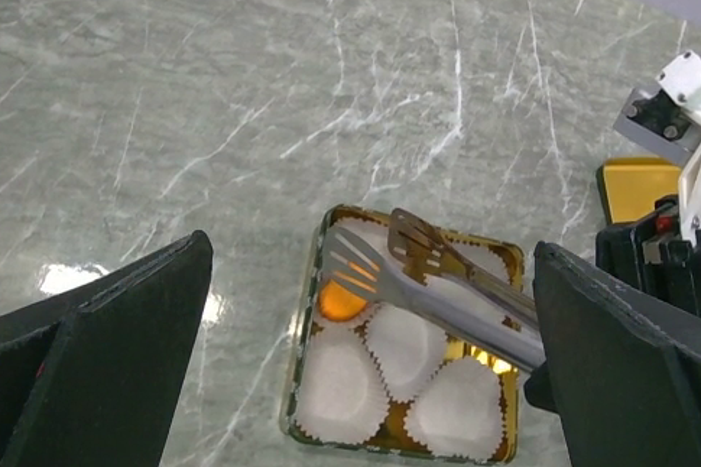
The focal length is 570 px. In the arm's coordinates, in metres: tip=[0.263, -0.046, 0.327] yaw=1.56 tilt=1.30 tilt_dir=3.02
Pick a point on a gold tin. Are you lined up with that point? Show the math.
Gold tin: at (392, 441)
Spot straight below the gripper: (238, 360)
Gap right in the image ~ 0.111 m
Gap up in the image ~ -0.055 m
Image right, in the arm's axes = (cos(yaw), sin(yaw)) = (cos(1.56), sin(1.56)) = (0.011, 1.000)
Image up, in the arm's axes = (-sin(yaw), cos(yaw)) = (-1.000, 0.011)
Move = gap right * image right + gap up * image up = 0.111 * (0.011, 1.000) + (-0.055) * (-1.000, 0.011) = (0.056, 0.110) m
Target = tip + move = (0.263, -0.046) + (0.056, 0.110) = (0.319, 0.064) m
Distance to move = sqrt(0.056**2 + 0.110**2) = 0.123 m
Lined up (within 0.02 m)? 0.123 >= 0.02, so no
